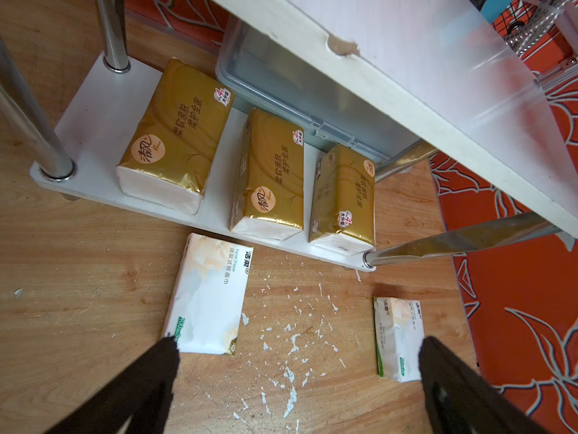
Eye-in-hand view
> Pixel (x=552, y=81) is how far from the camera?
approx. 0.598 meters
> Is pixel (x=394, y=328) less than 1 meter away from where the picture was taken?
yes
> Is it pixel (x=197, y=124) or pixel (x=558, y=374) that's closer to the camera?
pixel (x=197, y=124)
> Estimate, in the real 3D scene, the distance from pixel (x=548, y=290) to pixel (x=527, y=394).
approx. 0.247 meters
